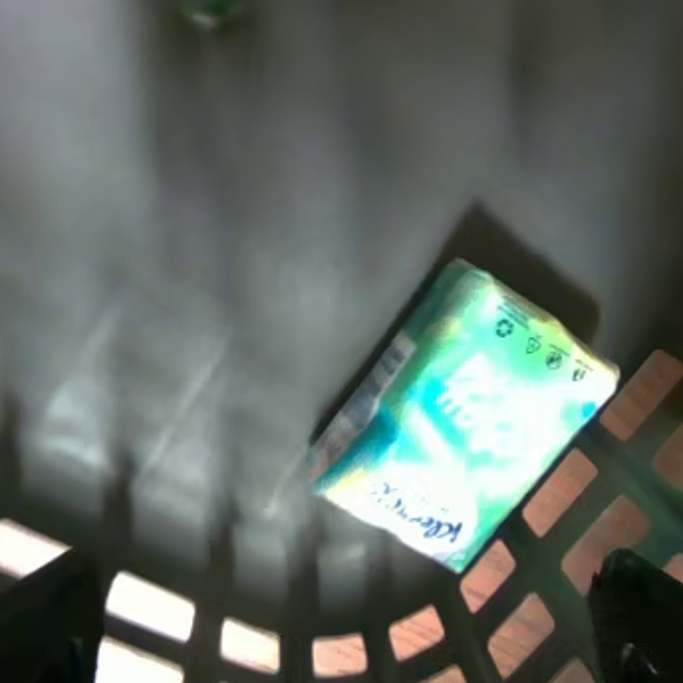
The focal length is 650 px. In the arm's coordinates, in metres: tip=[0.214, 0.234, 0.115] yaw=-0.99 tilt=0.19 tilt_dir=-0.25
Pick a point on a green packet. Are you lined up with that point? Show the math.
Green packet: at (481, 394)
Where the gripper would land: (290, 367)
Error right in the image ≈ 0.047 m
Error up in the image ≈ 0.002 m
Image right, in the arm's axes = (cos(yaw), sin(yaw)) = (cos(-0.99), sin(-0.99)) = (0.549, -0.836)
Image up, in the arm's axes = (-sin(yaw), cos(yaw)) = (0.836, 0.549)
Move = error right × image right + error up × image up = 0.047 × (0.549, -0.836) + 0.002 × (0.836, 0.549) = (0.027, -0.038) m
Target = tip + move = (0.214, 0.234) + (0.027, -0.038) = (0.241, 0.196) m
Length of the move = √(0.027² + (-0.038)²) = 0.047 m
Lined up (within 0.02 m)? 0.047 ≥ 0.02, so no
